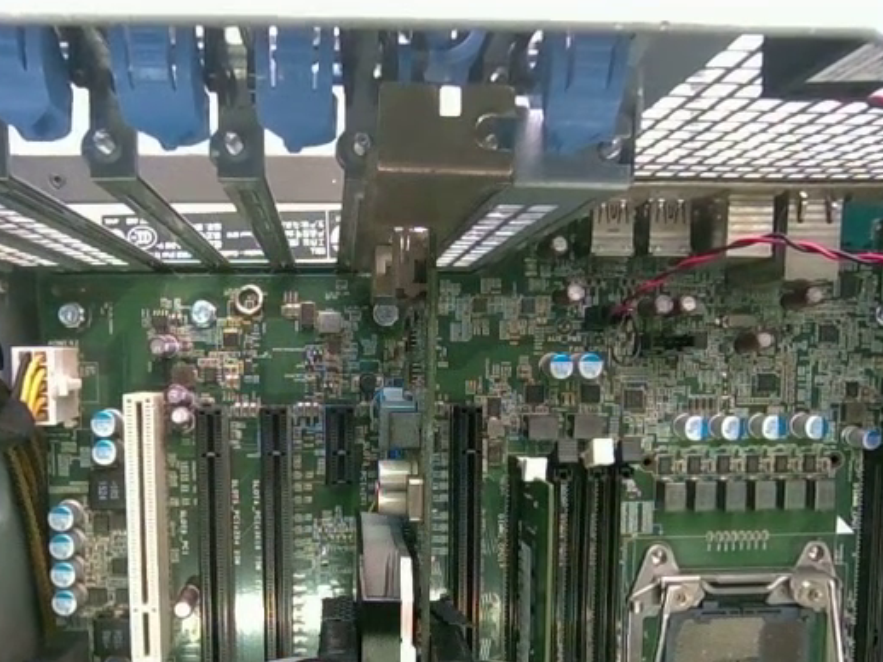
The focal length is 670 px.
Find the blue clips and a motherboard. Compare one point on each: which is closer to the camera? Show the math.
Blue clips: at (164, 77), depth ≈ 9.2 cm
Motherboard: at (669, 386), depth ≈ 22.3 cm
Compare the depths: 9.2 < 22.3
Closer: blue clips
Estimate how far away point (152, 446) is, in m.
0.207
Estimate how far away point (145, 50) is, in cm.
9.0
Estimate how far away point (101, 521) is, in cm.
21.6
